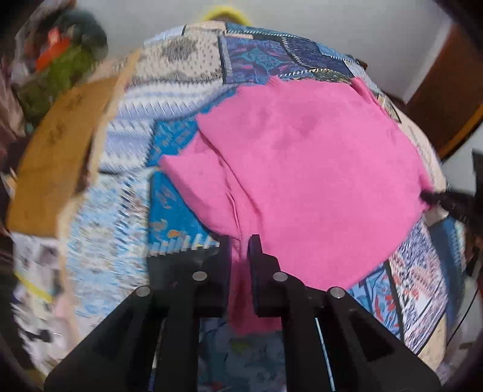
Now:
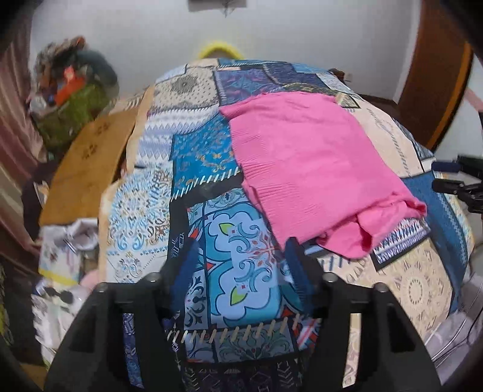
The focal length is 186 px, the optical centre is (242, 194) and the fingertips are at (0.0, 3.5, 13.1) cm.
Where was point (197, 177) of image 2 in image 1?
[187, 234]
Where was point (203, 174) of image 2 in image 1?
[197, 231]
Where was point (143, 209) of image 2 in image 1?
[109, 259]
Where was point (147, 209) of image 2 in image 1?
[113, 258]
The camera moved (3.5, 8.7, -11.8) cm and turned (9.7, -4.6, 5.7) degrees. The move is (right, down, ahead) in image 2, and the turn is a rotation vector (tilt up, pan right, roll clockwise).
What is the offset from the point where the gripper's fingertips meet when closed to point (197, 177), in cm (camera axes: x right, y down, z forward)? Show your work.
Same point in image 1: (187, 234)
Lens distortion: small
Without the rotation = (187, 234) rotated by (-9.7, 4.6, -5.7) degrees = (206, 272)
Disparity in y = 272 - 177 = 95 px
Pixels from centre = 272 - 194 = 78 px
Depth = (focal length * move down - pixels from centre * move ahead) / disparity = (186 * 8.7 - 78 * (-11.8)) / 95 = (1618.2 - (-920.4)) / 95 = 2538.6 / 95 = 26.7 cm
Right of the camera ≈ -6.7 cm
Down from the camera ≈ -2.5 cm
From the fingertips = (right, down, depth) - fingertips = (-6.7, -2.5, 26.7) - (0.0, 3.5, 13.1) = (-6.7, -6.0, 13.6) cm
Is that point where the fingertips would close? no
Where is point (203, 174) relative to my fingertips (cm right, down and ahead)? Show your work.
Same point in image 1: (197, 231)
Lens distortion: small
Without the rotation = (197, 231) rotated by (-9.7, 4.6, -5.7) degrees = (216, 268)
Disparity in y = 268 - 174 = 94 px
Pixels from centre = 268 - 194 = 74 px
Depth = (focal length * move down - pixels from centre * move ahead) / disparity = (186 * 8.7 - 74 * (-11.8)) / 94 = (1618.2 - (-873.2)) / 94 = 2491.4 / 94 = 26.5 cm
Right of the camera ≈ -5.7 cm
Down from the camera ≈ -3.0 cm
From the fingertips = (right, down, depth) - fingertips = (-5.7, -3.0, 26.5) - (0.0, 3.5, 13.1) = (-5.7, -6.5, 13.4) cm
Is that point where the fingertips would close? no
